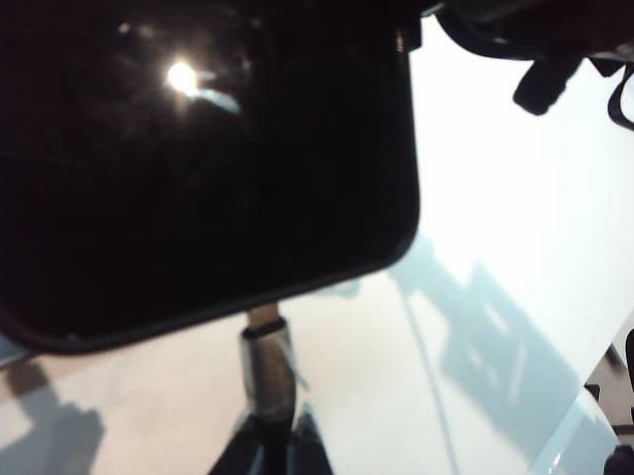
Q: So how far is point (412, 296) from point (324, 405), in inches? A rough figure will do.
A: Straight-line distance, point (412, 296) to point (324, 405): 4 in.
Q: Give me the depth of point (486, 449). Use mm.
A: Point (486, 449) is at a depth of 290 mm.
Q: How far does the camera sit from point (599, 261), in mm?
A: Measured from the camera, point (599, 261) is 495 mm away.
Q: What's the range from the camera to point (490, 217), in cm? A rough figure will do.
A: The depth of point (490, 217) is 40 cm.
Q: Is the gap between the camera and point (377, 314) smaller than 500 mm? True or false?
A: true
